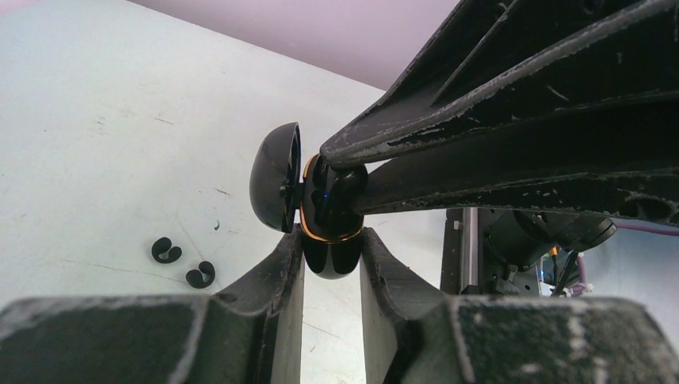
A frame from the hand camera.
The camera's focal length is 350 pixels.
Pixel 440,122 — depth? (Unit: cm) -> Maybe 8.4 centimeters.
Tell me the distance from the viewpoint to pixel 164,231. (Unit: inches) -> It's roughly 13.8 inches from the lens.
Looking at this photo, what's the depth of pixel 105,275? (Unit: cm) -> Estimated at 31.0 centimeters.
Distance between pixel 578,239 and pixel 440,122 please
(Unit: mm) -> My estimate is 306 millimeters.
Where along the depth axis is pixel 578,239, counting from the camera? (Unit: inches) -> I'd say 12.3 inches.
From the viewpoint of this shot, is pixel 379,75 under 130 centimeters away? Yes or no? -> Yes
